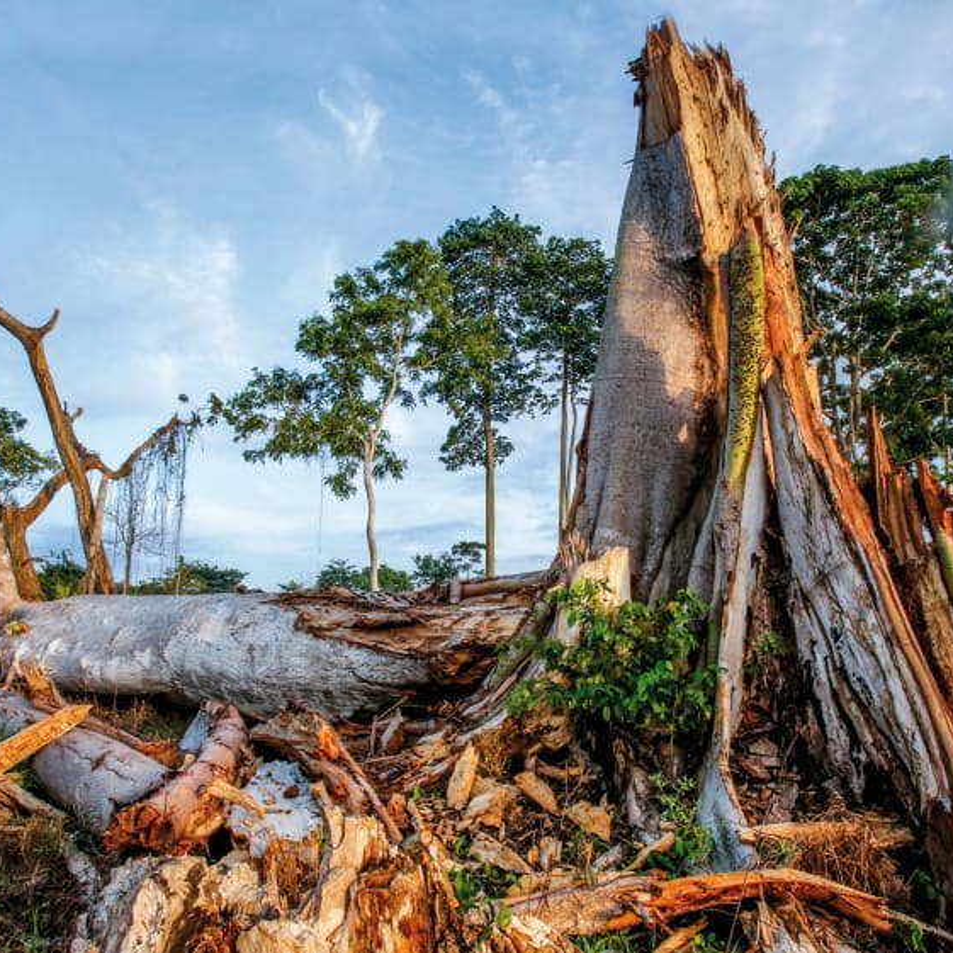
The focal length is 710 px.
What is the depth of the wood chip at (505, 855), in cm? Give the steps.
Opposite edges: (474, 836), (533, 873)
True span ≈ 30.6 cm
Span in the image = √((533 − 474)² + (873 − 836)²) = 70 px
Depth = focal length × true span ÷ span in the image = 710 × 30.6 ÷ 70 = 310.4 cm
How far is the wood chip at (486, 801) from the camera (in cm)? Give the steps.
Opposite edges: (502, 782), (480, 825)
True span ≈ 23.7 cm
Span in the image = √((502 − 480)² + (825 − 782)²) = 48 px
Depth = focal length × true span ÷ span in the image = 710 × 23.7 ÷ 48 = 350.6 cm
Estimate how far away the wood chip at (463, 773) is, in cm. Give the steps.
Opposite edges: (474, 745), (451, 808)
True span ≈ 34.2 cm
Span in the image = √((474 − 451)² + (808 − 745)²) = 67 px
Depth = focal length × true span ÷ span in the image = 710 × 34.2 ÷ 67 = 362.4 cm
